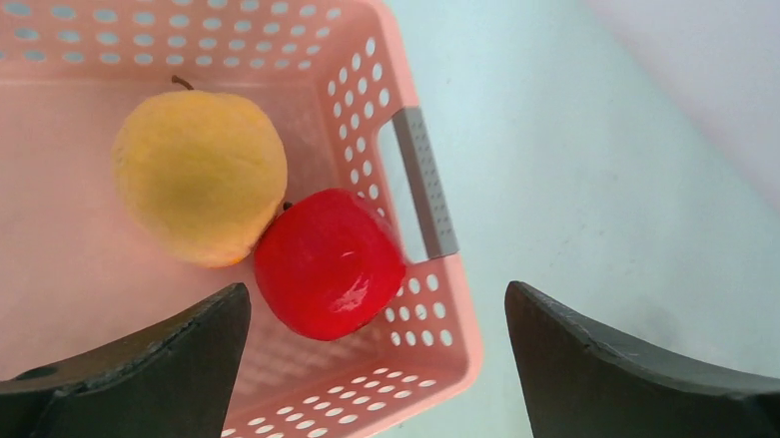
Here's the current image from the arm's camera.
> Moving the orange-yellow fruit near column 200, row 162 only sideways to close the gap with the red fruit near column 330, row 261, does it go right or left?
right
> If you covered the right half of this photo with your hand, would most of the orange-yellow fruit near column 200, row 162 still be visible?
yes
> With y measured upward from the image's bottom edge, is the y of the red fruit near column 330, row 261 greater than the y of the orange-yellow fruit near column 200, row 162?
no
